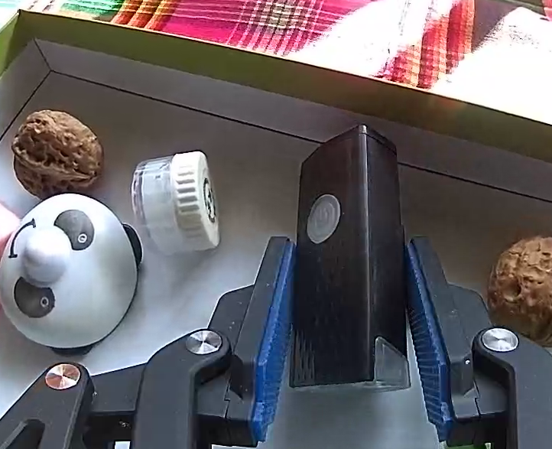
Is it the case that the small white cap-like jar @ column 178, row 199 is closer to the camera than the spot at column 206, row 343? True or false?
False

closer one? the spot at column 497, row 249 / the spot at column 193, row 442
The spot at column 193, row 442 is nearer.

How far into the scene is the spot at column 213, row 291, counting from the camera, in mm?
That's 134 mm.

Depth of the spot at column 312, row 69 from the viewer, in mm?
It's roughly 122 mm from the lens.

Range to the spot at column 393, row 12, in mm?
177 mm or so.

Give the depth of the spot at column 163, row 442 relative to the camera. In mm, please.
64 mm.

